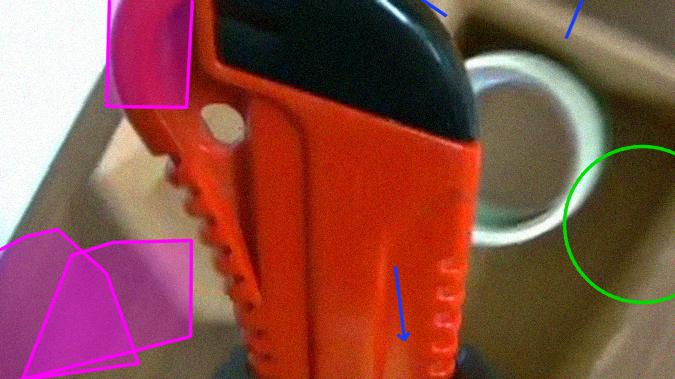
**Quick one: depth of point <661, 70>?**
30.1 cm.

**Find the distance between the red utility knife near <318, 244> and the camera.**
7.2 cm.

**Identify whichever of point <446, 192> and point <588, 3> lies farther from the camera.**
Point <588, 3>.

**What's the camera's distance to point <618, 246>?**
36.0 cm.

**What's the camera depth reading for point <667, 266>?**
35.2 cm.

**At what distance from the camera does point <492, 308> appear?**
38.1 cm.

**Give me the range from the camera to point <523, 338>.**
37.5 cm.

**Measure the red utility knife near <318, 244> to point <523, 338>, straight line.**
33.2 cm.

